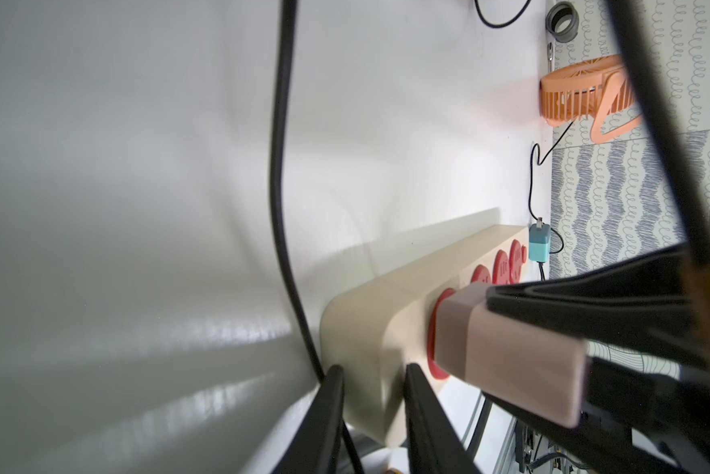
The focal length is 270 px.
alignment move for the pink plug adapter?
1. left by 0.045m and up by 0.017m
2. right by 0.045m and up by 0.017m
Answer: 2
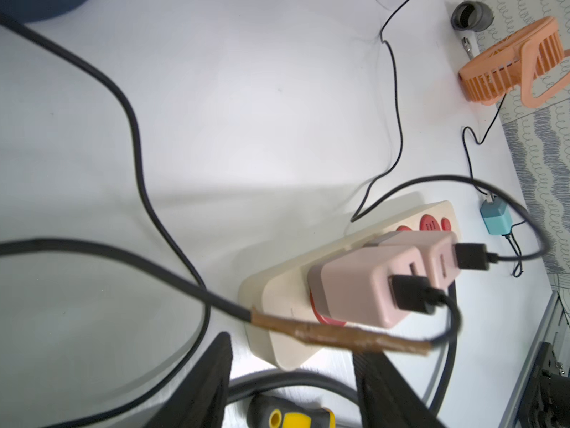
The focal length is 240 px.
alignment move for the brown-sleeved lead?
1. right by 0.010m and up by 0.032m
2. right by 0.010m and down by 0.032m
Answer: 1
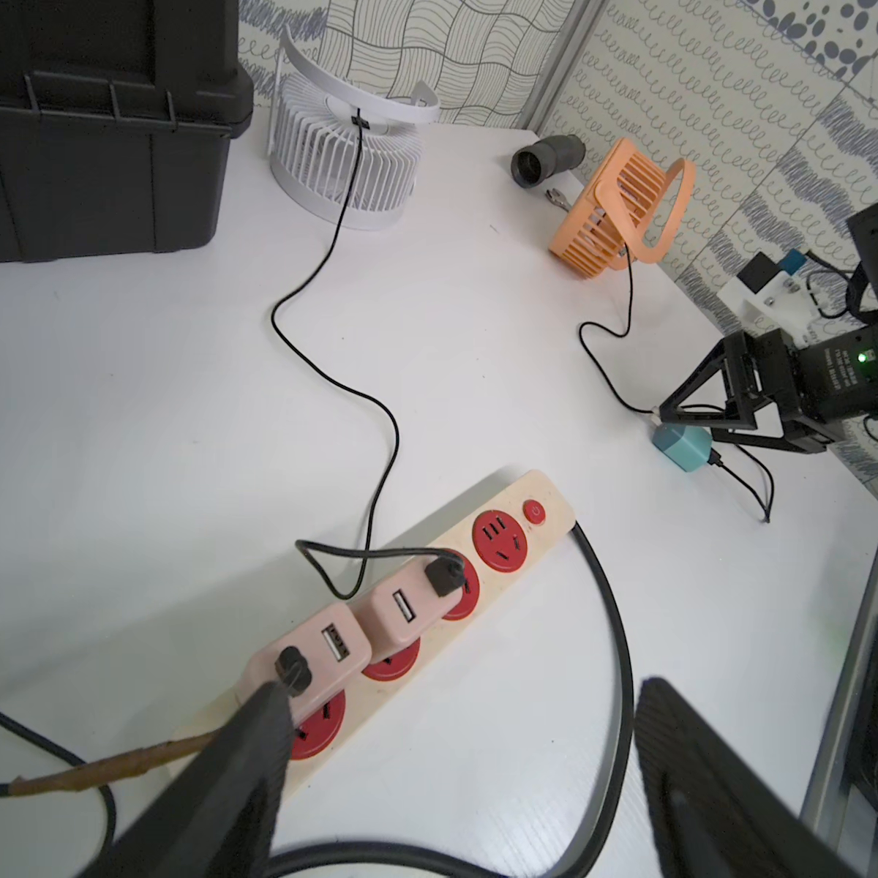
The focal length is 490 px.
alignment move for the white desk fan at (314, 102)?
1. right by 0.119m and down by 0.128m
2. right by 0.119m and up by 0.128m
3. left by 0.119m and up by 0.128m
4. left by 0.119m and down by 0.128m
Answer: 3
